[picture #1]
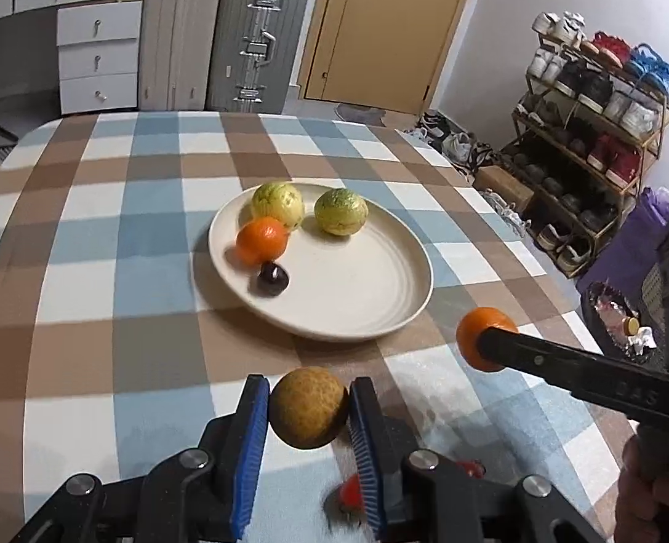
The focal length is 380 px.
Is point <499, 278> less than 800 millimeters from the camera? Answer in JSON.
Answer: {"answer": true}
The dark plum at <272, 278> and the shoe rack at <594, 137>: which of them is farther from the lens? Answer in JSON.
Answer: {"answer": "shoe rack"}
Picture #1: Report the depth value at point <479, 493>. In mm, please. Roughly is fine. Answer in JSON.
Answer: {"answer_mm": 70}
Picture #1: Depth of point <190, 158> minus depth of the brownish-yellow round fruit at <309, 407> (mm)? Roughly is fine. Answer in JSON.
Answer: {"answer_mm": 363}
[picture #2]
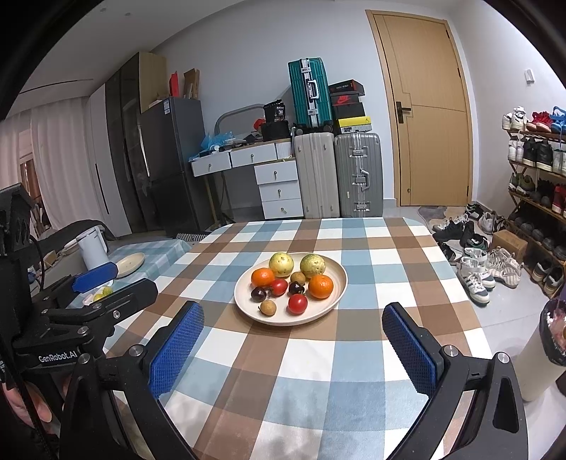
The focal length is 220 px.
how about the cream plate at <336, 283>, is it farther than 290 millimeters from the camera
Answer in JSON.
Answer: {"answer": true}
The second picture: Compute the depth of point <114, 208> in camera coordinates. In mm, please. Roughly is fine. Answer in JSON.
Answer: {"answer_mm": 2607}
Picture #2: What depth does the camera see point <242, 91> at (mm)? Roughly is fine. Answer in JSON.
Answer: {"answer_mm": 2004}
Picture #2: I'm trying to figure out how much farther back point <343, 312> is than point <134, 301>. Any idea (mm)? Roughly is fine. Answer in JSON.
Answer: {"answer_mm": 196}
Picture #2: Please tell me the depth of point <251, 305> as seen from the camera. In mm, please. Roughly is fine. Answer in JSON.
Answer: {"answer_mm": 378}
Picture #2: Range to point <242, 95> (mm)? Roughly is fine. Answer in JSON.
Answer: {"answer_mm": 2027}
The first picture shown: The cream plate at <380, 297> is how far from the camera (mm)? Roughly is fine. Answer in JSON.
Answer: {"answer_mm": 367}
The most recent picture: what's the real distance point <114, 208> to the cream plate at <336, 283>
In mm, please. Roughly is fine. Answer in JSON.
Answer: {"answer_mm": 3768}
